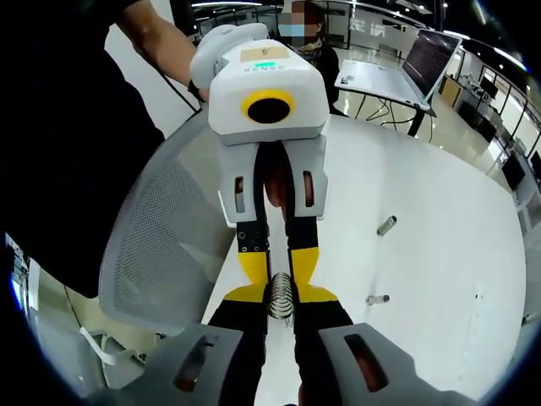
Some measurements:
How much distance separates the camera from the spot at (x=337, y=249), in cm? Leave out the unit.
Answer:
28.7
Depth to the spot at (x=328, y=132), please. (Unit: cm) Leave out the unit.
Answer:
45.0
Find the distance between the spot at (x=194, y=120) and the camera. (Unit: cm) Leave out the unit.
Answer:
26.6
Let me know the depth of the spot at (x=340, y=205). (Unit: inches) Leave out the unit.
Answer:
13.1
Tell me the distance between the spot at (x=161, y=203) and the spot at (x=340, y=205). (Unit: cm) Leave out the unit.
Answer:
31.9
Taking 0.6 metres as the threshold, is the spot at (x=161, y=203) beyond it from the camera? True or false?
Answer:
False
